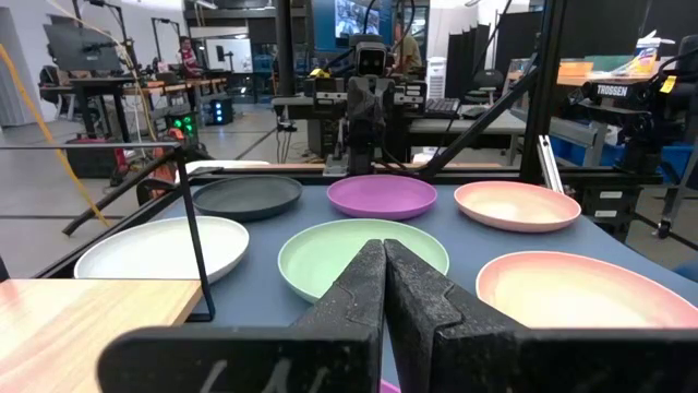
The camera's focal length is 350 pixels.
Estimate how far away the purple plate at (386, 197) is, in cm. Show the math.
Real size ≈ 19.1 cm
Edges: (327, 193), (435, 200)
Size in pixels = sqrt((435 - 327)^2 + (200 - 193)^2) = 108 px
Depth = focal length * real size / size in pixels = 350 * 19.1 / 108 = 61.9 cm
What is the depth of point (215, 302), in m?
0.377
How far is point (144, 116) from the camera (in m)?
3.475
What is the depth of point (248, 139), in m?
4.181
